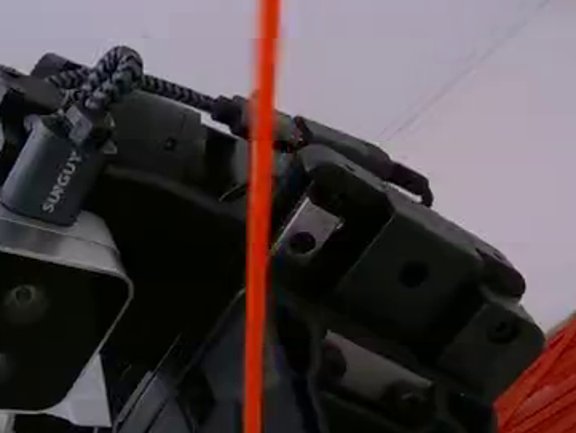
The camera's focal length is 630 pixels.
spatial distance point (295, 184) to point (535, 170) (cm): 54.6
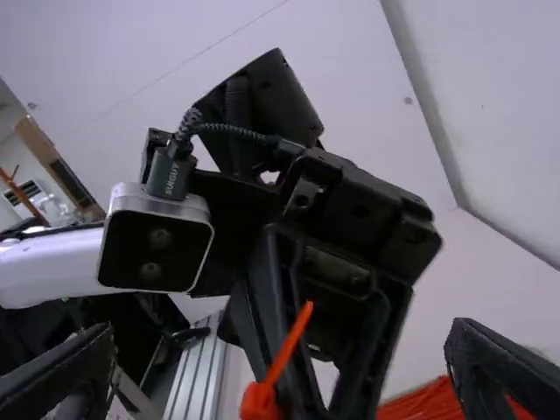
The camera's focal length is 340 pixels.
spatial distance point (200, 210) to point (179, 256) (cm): 2.2
